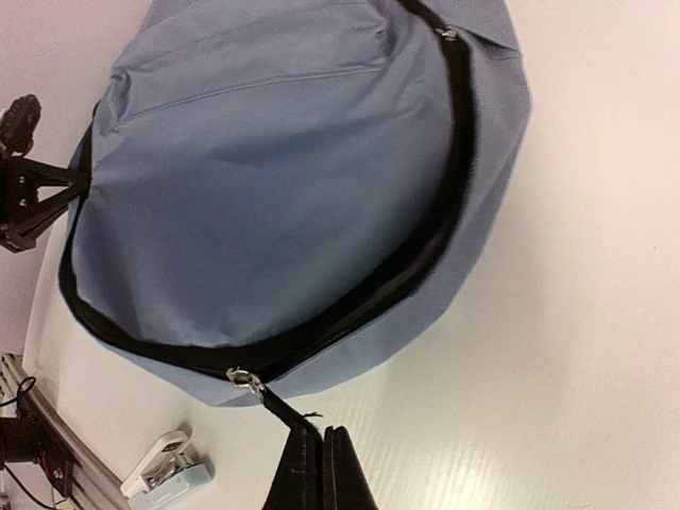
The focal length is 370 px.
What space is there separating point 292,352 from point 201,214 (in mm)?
113

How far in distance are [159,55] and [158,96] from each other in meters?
0.04

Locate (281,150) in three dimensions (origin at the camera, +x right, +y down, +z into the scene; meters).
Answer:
(-0.032, -0.065, 0.220)

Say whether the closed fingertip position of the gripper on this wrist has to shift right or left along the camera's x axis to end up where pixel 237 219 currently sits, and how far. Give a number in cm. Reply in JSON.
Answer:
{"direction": "left", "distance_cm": 6.1}

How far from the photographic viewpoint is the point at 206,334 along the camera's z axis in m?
0.20

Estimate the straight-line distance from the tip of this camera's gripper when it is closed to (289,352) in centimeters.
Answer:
8.7

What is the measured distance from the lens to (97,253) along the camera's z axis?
0.24 m

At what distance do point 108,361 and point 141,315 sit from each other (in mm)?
187

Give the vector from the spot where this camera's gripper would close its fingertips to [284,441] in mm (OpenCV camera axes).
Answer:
(-36, 80, 141)

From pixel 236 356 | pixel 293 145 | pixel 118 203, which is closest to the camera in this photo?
pixel 236 356

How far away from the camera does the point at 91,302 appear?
21.9 cm

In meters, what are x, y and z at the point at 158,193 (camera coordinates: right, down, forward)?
(-0.127, -0.045, 0.245)

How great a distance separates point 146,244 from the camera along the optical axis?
9.18 inches

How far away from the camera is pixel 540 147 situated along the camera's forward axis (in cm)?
21.4

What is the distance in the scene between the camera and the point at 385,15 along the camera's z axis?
7.87 inches

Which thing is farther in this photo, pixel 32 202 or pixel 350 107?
pixel 32 202

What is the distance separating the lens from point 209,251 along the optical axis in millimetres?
219

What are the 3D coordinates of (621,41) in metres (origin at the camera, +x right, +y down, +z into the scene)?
(0.238, -0.176, 0.200)

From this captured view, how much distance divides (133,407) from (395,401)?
0.854 feet

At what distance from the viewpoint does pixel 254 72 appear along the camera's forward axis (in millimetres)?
231

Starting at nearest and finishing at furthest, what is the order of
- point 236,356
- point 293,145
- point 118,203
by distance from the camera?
point 236,356, point 293,145, point 118,203

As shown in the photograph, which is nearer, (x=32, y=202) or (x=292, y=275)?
(x=292, y=275)

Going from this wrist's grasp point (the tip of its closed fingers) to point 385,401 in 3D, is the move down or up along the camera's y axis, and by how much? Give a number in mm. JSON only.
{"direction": "down", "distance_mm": 40}

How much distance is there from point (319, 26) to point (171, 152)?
140 mm

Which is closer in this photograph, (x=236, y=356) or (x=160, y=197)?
(x=236, y=356)

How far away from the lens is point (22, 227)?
0.755 feet

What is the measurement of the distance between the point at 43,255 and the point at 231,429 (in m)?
0.50
